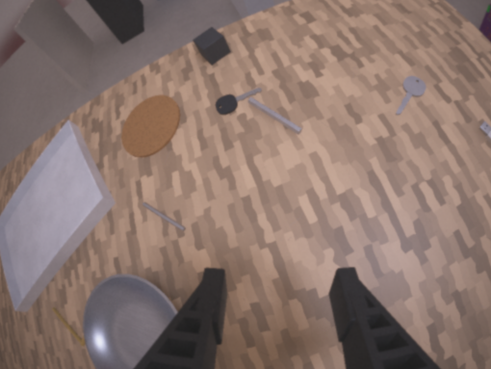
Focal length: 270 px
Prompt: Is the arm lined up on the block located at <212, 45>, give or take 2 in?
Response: no

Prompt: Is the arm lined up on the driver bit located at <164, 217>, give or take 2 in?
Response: no

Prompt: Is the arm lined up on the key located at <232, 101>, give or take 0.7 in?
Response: no

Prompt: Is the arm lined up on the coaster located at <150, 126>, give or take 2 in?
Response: no

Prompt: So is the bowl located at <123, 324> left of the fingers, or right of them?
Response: I'm going with left.

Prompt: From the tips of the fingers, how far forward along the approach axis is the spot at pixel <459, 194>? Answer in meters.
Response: About 0.104 m along the axis.

